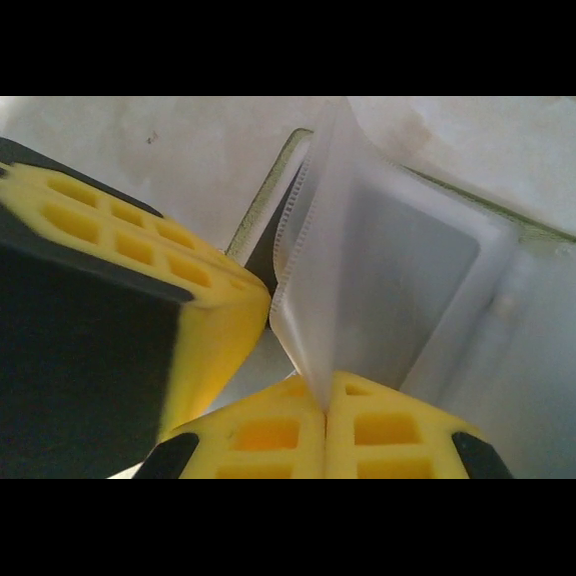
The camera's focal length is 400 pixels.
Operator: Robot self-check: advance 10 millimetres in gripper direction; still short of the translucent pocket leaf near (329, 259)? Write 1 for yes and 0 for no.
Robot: 1
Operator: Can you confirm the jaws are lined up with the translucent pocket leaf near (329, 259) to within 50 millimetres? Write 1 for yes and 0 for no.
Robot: 1
